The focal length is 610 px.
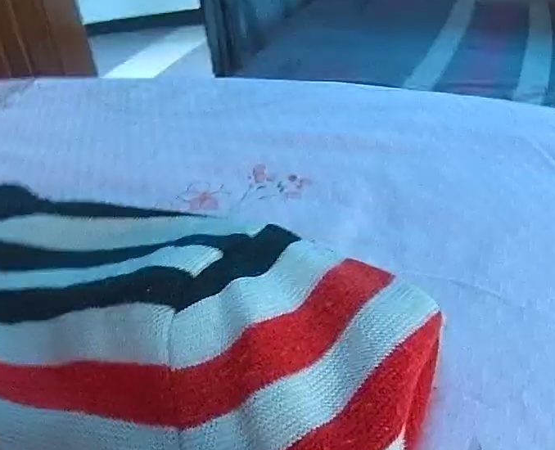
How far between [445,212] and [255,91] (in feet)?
0.682

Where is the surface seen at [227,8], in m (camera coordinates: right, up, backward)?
(-0.146, 0.636, -1.713)

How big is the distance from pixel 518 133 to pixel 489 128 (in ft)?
0.061

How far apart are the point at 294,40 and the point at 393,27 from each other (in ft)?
0.766

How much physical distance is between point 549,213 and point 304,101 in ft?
0.650

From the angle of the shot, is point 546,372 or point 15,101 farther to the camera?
point 15,101

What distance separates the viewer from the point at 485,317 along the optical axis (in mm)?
229

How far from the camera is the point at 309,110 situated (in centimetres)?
40.7

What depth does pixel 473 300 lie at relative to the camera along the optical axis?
0.782ft

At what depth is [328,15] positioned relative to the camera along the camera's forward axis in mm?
1505

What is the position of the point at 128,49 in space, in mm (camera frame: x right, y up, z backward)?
(-828, 1008, -3296)

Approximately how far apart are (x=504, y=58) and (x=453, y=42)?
133mm

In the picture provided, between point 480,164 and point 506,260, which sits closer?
point 506,260

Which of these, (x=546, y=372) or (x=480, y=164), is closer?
(x=546, y=372)

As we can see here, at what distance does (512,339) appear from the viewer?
0.713ft

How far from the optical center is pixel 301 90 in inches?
17.33

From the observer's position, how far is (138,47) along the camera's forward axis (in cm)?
327.6

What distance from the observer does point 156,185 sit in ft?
1.152

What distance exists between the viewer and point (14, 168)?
41.2 centimetres

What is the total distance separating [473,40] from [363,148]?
106.8 centimetres

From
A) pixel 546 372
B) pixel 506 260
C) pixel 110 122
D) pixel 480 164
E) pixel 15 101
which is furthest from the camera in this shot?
pixel 15 101

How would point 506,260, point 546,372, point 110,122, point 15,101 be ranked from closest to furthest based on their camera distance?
point 546,372 < point 506,260 < point 110,122 < point 15,101

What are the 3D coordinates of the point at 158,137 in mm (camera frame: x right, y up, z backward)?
(-79, 60, -406)
